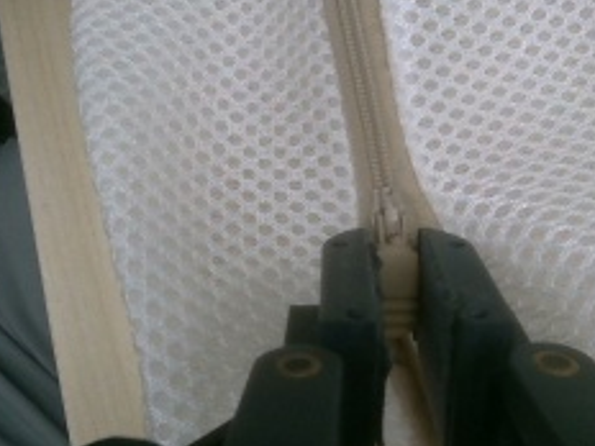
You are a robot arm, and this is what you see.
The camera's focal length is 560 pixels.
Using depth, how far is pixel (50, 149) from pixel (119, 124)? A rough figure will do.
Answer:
0.03 m
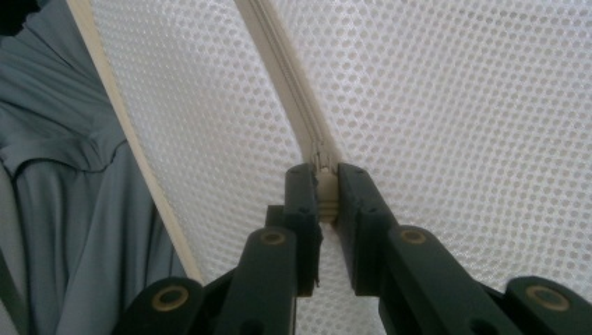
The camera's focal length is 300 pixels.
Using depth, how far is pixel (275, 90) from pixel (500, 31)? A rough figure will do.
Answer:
0.09 m
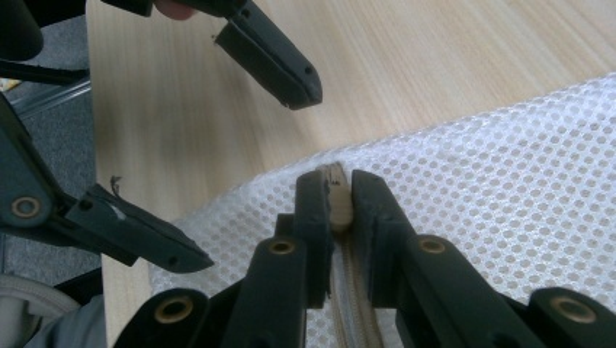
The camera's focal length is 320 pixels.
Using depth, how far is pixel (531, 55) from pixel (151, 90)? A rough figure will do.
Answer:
0.18 m
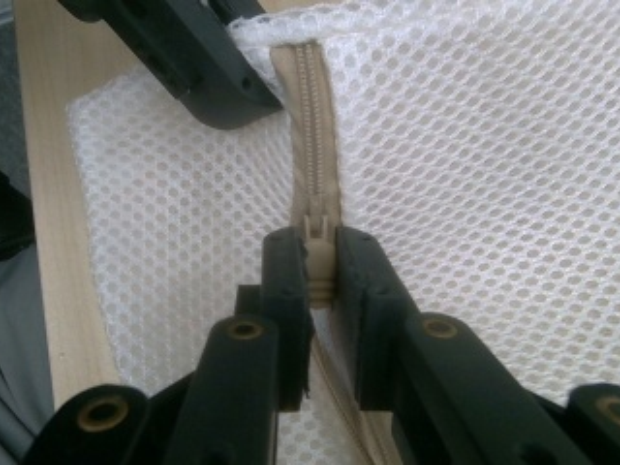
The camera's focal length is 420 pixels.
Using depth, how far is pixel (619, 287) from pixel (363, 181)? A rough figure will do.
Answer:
0.08 m
